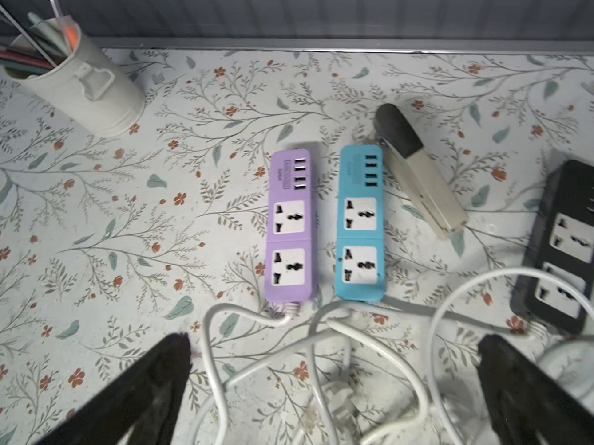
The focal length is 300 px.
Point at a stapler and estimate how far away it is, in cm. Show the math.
Position in the image: (420, 178)
Edge pixels: (377, 108), (454, 231)
Span in pixels = √((454 − 377)² + (231 − 108)²) = 145 px
Actual span ≈ 14.4 cm
Distance = focal length × actual span / span in pixels = 300 × 14.4 / 145 = 29.8 cm
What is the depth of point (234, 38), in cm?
47.8
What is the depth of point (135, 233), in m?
0.37
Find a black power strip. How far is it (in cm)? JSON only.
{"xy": [569, 242], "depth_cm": 28.2}
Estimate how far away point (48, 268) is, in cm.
36.7
